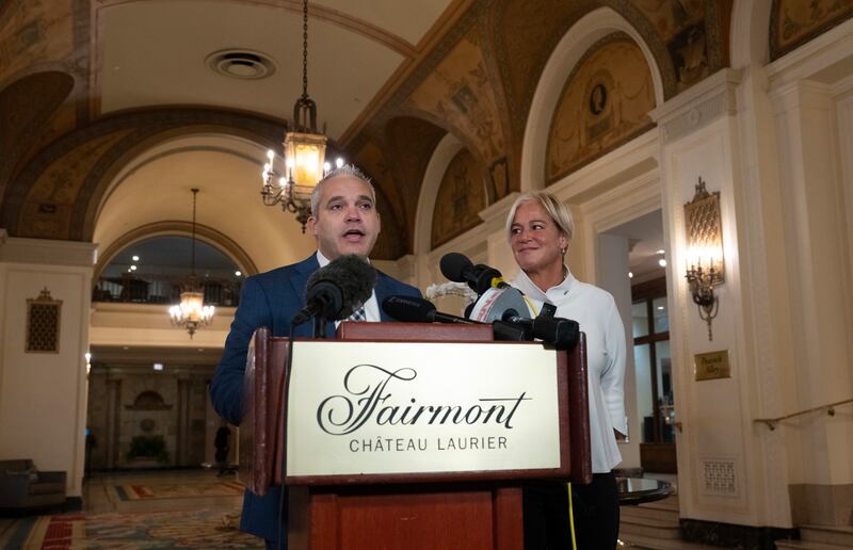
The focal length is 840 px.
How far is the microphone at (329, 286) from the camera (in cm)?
136.7
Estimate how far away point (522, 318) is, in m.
1.529
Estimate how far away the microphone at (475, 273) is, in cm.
181.5
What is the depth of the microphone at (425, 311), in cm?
155.1
